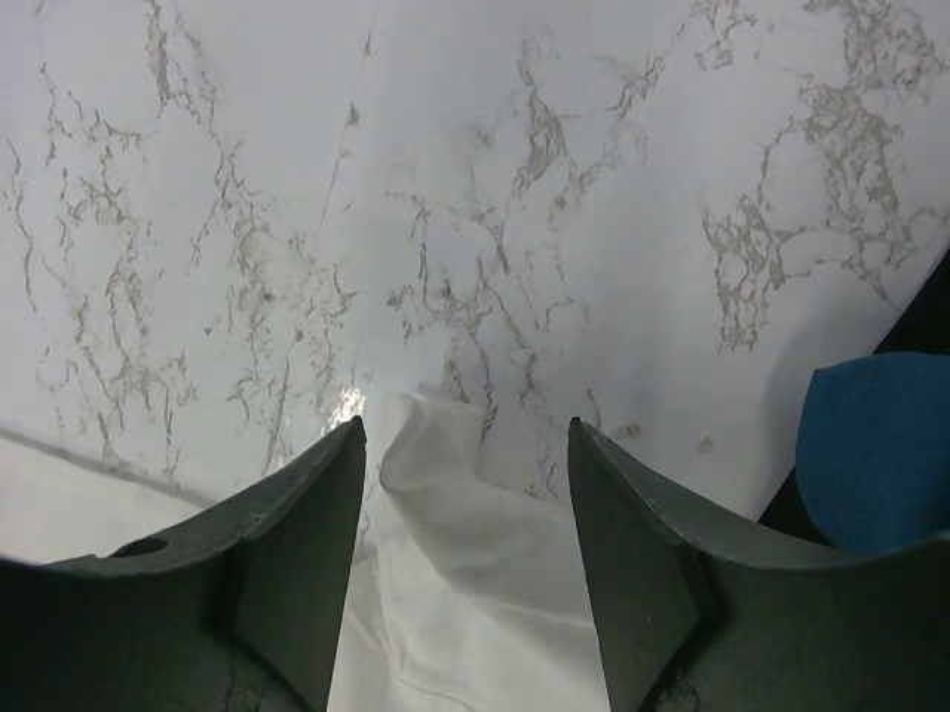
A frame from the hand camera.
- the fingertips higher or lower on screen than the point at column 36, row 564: higher
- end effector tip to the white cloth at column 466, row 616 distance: 0.09 meters
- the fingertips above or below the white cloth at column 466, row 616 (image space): above
